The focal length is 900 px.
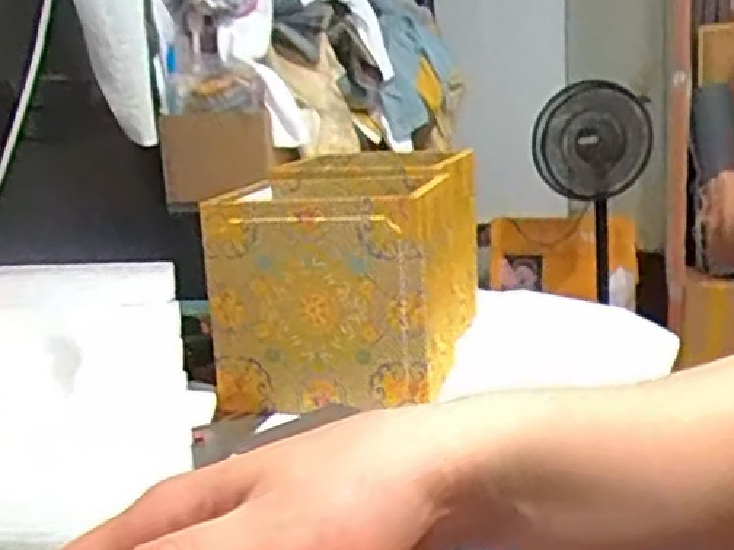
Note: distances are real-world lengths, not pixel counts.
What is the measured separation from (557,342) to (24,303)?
2.083 feet

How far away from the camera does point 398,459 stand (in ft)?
0.846

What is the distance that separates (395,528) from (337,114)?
1430 mm

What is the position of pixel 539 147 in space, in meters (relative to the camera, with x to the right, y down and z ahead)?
(0.490, -0.362, 2.572)

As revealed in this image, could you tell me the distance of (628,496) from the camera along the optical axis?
300 millimetres

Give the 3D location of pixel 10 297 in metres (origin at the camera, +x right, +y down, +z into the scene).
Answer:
(-0.249, 0.016, 0.624)

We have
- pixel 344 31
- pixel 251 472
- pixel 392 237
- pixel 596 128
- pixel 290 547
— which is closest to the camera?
pixel 290 547

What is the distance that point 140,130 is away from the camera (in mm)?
1349

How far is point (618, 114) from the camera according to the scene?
8.452 feet

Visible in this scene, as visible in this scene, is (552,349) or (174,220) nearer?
(552,349)

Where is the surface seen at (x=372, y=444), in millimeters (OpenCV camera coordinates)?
(1, 49, 263)

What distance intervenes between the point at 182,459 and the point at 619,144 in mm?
2257

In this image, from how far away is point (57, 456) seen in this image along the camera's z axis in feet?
2.080

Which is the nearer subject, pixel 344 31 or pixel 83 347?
pixel 83 347

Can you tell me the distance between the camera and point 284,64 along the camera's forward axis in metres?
1.595

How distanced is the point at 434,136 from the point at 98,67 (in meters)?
0.837

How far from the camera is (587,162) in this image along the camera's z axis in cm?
268.5

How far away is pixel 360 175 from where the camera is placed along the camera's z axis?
829 millimetres

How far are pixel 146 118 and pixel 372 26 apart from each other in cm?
63.8

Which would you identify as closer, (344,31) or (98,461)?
(98,461)

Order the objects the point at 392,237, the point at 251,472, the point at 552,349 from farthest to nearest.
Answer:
the point at 552,349 → the point at 392,237 → the point at 251,472

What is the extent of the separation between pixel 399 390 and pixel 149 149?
80.2cm

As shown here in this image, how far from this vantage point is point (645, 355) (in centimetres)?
103.1
